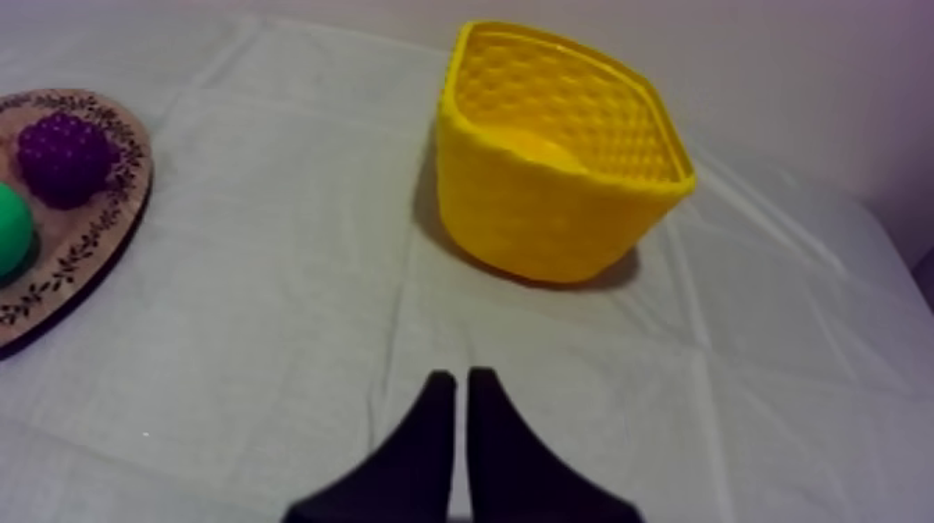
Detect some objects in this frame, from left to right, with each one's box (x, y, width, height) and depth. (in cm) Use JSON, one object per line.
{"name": "brown patterned plate", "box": [0, 89, 153, 270], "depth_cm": 27.2}
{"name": "purple bumpy ball", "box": [17, 113, 101, 96], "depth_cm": 27.6}
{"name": "yellow plastic basket", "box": [436, 22, 259, 260], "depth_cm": 49.8}

